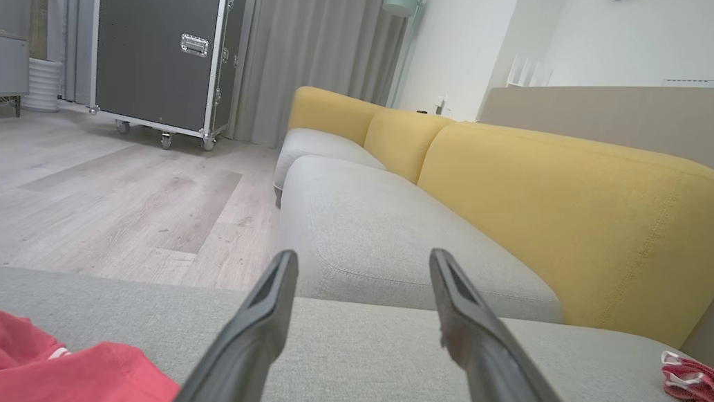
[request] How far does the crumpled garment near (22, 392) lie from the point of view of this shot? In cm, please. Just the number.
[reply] 15.2
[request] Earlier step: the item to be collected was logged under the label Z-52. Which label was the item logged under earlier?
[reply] The item was logged under the label Z-52.
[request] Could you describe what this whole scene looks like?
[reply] The view looks along a light grey sofa with yellow backrests in a room with a pale wood-look floor. A dark case on wheels stands near grey curtains in the background. Reddish-pink fabric lies at the lower left, and a smaller red and white item sits at the lower right.
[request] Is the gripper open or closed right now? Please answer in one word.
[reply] Open
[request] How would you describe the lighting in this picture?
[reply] Bright and slightly washed out.
